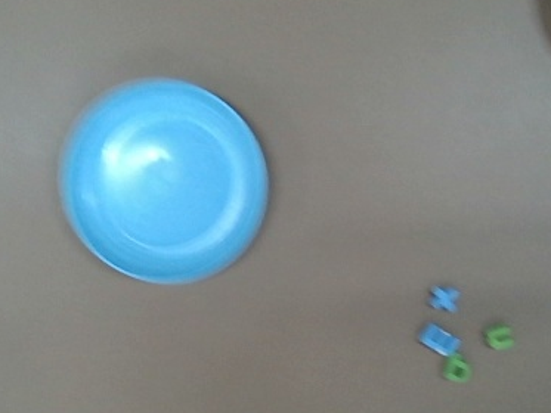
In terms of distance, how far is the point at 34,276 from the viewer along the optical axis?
591 millimetres

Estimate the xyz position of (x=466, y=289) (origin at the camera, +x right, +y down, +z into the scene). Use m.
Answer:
(0.207, 0.092, 0.624)

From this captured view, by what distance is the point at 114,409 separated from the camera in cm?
60.6

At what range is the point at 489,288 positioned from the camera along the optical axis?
626 mm

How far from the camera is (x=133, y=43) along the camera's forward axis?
1.917 ft

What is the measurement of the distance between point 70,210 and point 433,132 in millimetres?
381

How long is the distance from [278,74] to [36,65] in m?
0.245

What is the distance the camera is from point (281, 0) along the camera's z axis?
0.592 meters

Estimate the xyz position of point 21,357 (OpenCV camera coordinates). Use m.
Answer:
(-0.273, 0.163, 0.595)

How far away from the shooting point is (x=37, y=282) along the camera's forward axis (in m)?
0.592

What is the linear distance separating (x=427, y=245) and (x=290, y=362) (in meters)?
0.195

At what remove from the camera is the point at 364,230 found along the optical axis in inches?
24.11

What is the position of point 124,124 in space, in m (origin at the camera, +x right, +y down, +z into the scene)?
(-0.153, -0.082, 0.581)

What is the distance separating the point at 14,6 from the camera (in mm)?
574

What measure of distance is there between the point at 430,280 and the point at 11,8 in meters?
0.516

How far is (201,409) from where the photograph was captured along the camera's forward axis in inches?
24.10

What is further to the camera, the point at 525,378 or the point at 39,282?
the point at 525,378

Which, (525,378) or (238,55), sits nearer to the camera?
(238,55)

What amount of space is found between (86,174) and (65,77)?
0.101 m

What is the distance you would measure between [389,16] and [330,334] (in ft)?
1.107
